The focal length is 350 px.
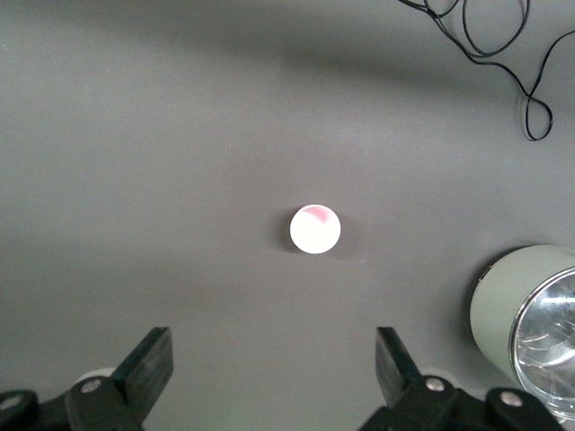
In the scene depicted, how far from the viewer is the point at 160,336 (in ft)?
0.47

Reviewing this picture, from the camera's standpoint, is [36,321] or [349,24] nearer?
[349,24]

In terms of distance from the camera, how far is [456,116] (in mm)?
602

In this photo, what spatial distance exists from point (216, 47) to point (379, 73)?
279 millimetres

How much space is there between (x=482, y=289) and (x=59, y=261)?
0.76 metres

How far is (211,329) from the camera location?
2.106 ft

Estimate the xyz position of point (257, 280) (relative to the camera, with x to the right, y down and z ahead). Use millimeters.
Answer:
(-59, 116, 632)

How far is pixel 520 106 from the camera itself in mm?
602

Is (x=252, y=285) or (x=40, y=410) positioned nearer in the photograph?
(x=40, y=410)

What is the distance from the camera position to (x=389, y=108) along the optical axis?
59.8cm

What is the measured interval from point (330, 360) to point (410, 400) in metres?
0.60

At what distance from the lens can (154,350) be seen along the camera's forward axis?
13.4cm

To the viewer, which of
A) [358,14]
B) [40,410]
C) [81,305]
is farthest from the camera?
[81,305]

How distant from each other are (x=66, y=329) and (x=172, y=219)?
28.9 centimetres

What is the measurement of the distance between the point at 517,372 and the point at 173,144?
656 millimetres

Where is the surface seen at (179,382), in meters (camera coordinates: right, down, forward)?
(-0.210, 0.315, 0.654)

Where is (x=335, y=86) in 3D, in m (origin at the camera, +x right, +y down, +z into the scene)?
(0.078, -0.222, 0.591)

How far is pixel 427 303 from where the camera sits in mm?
645

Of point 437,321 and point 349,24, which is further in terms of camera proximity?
point 437,321

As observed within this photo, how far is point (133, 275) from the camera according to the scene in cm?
62.6

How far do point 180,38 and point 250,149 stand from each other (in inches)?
8.52

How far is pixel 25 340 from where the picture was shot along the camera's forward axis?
0.64 m

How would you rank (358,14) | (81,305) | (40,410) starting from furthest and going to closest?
1. (81,305)
2. (358,14)
3. (40,410)
